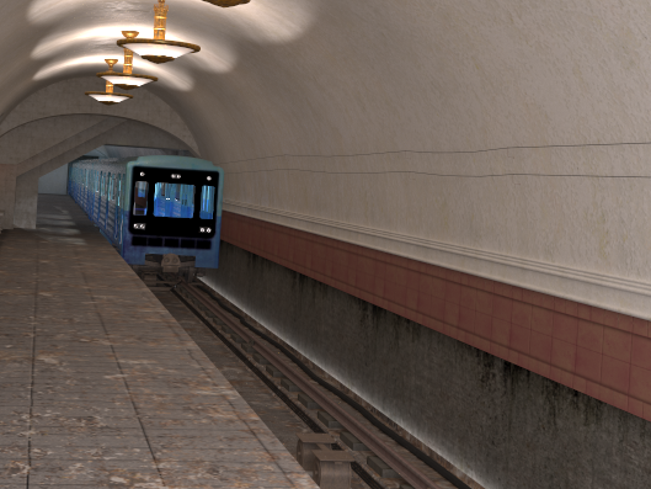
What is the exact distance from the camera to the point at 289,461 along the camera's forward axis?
276 inches

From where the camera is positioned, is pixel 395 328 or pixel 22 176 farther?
pixel 22 176

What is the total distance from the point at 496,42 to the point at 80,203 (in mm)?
40479

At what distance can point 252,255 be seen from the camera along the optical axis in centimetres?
2178

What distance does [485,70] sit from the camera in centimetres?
933

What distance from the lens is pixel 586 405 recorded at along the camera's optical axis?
28.6ft

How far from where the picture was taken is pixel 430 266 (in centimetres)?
1185

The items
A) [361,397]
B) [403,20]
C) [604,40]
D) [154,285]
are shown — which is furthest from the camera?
[154,285]

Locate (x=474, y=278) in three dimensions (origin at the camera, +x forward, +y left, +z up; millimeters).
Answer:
(10682, -1425, -324)

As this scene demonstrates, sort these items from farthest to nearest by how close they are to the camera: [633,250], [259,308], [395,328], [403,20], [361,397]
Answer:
1. [259,308]
2. [361,397]
3. [395,328]
4. [403,20]
5. [633,250]

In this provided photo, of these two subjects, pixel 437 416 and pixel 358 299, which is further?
pixel 358 299

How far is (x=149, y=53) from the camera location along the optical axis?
497 inches

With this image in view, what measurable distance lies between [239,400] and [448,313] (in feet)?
10.7

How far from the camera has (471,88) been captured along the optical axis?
9.79m

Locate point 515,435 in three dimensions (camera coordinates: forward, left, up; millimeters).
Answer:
(9934, -1664, -1675)

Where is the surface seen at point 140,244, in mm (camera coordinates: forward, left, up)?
(23506, 4003, -3)

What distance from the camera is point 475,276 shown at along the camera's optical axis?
34.9ft

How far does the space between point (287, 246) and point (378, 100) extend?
21.1 ft

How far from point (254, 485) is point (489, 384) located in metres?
4.56

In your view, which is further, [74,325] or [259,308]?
[259,308]

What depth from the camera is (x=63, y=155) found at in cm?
2895

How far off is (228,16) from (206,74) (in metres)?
5.61

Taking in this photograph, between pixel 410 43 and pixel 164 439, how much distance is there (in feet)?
15.9
